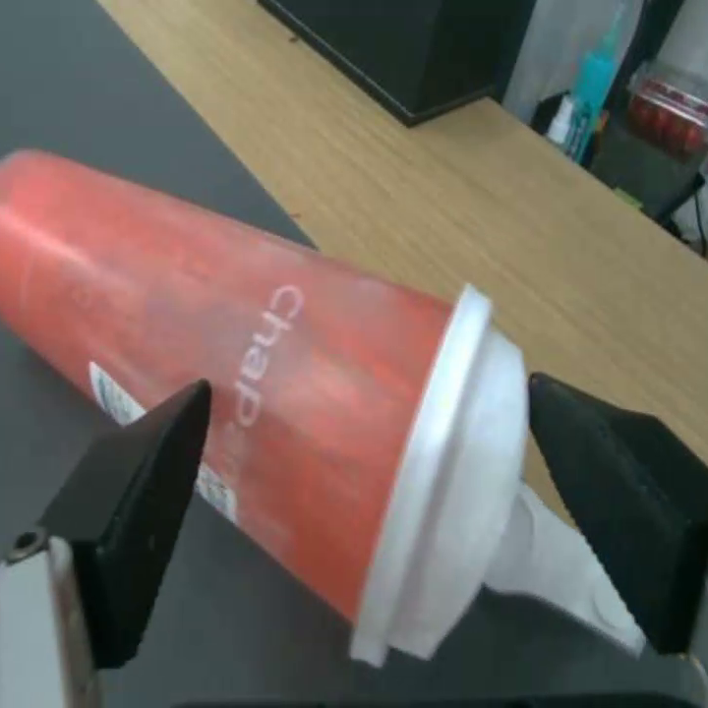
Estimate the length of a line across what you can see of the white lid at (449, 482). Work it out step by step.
True span ≈ 2.9 cm
Edge pixels: (399, 468), (513, 502)
Span in pixels = √((513 - 399)² + (502 - 468)²) = 119 px
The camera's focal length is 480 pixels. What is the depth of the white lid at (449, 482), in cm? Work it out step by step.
Distance from the camera = focal length · true span / span in pixels = 480 · 2.9 / 119 = 11.7 cm
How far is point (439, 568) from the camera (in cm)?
11.6
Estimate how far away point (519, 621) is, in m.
0.18
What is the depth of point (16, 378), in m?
0.20
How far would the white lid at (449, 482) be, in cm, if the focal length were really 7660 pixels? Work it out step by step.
Distance from the camera = focal length · true span / span in pixels = 7660 · 2.9 / 119 = 186.7 cm
